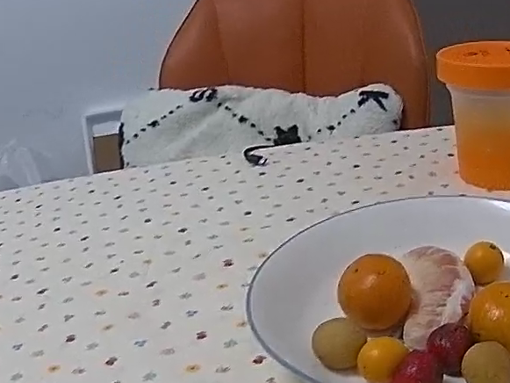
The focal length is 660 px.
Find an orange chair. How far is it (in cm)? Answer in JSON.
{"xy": [301, 41], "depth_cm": 105.3}
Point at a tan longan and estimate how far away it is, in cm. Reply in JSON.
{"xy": [338, 344], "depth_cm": 31.6}
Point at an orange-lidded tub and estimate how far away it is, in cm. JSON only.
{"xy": [499, 116], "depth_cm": 45.6}
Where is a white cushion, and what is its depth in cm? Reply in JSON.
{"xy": [253, 125], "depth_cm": 98.8}
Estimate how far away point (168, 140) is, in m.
1.02
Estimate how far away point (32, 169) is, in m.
1.78
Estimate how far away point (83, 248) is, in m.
0.54
